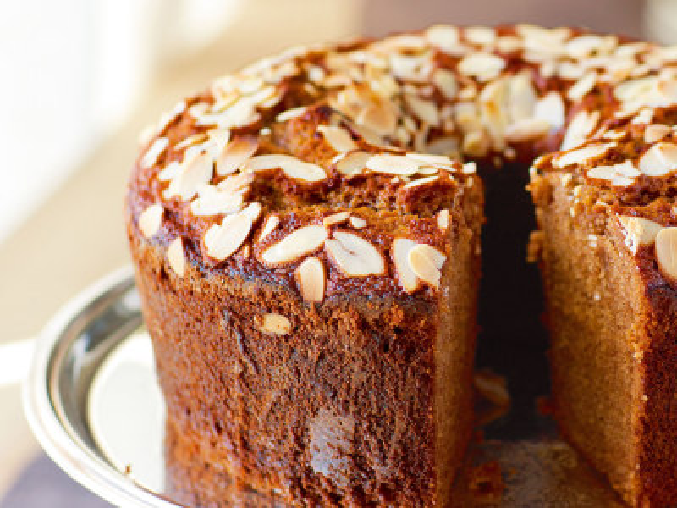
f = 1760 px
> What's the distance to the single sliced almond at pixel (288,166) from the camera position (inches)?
It's roughly 18.4 in from the lens.
